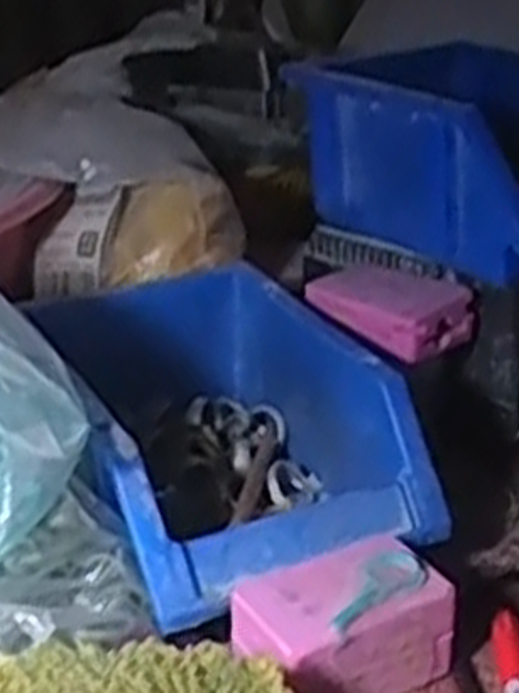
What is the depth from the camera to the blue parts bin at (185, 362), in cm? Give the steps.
Edge pixels: (104, 293), (218, 617)
Real size parallel to the image plane ≈ 14.3 cm
Size in the image = √((218 - 104)² + (617 - 293)²) = 343 px
Focal length ≈ 1280 px
Distance from the camera = focal length × real size / size in the image = 1280 × 14.3 / 343 = 53.4 cm
